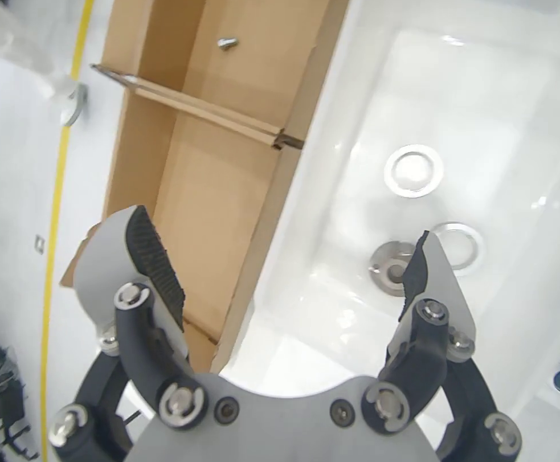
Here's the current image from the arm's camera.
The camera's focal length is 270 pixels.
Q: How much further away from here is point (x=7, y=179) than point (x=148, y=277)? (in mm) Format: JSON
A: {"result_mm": 2044}
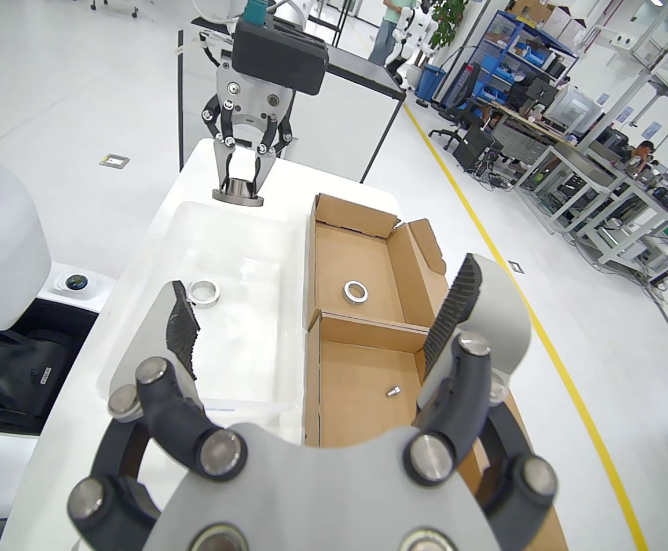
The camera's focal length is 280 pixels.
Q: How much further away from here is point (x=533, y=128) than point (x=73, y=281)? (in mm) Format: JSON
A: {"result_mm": 2690}
